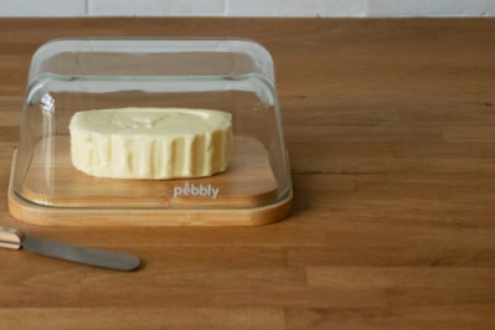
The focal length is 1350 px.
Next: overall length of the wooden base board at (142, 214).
About 6.9 inches.
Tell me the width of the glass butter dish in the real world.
I'd put it at 6.7 inches.
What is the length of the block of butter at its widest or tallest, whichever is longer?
close to 4.0 inches
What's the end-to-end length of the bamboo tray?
7.1 inches, roughly.
